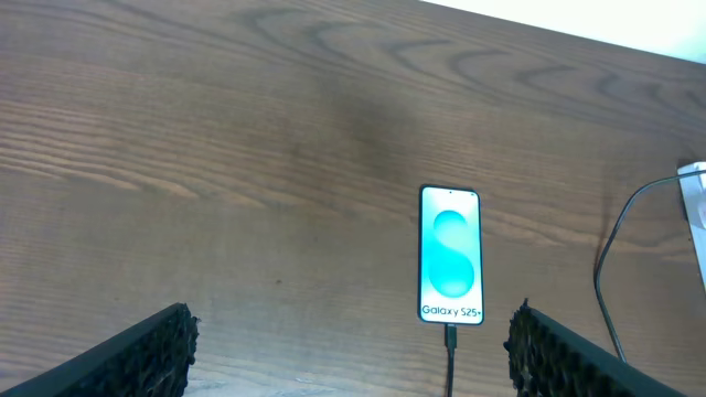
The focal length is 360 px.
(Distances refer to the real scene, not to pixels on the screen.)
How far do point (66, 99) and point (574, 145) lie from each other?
0.64m

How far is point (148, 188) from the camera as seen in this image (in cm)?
38.4

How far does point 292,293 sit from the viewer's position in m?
0.38

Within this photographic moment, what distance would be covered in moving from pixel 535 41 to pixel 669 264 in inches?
14.45

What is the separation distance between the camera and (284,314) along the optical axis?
37.1cm

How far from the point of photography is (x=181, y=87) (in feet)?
1.40

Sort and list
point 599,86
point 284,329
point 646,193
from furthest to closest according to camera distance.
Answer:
point 599,86
point 646,193
point 284,329

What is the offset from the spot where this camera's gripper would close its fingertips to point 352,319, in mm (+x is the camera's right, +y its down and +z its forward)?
(-2, 94, 286)

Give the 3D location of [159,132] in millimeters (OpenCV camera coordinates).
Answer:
(-223, -75, 404)

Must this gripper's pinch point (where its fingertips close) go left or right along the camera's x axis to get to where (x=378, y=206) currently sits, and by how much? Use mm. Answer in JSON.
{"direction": "right", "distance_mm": 28}

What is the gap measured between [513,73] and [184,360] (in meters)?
0.56

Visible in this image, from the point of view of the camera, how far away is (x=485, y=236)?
1.432 ft

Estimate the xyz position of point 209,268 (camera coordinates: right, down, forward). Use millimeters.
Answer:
(-152, 72, 371)

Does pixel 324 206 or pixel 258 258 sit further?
pixel 324 206

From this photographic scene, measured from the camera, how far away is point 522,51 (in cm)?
53.9

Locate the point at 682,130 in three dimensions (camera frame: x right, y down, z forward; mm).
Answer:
(505, -106, 549)

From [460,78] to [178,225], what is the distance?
0.41 meters

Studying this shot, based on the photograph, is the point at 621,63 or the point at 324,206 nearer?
the point at 324,206

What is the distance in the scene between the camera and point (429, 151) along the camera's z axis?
458mm

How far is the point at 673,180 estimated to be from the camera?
517 mm

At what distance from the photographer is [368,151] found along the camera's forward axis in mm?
443

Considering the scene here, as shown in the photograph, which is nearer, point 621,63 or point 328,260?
point 328,260

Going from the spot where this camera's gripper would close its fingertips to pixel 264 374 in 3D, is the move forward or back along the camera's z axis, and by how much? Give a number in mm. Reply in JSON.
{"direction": "forward", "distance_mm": 256}

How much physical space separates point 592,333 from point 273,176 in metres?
0.42

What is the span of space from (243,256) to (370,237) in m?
0.14

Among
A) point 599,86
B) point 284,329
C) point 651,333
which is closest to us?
point 284,329

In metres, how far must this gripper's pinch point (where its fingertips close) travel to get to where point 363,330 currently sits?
0.30
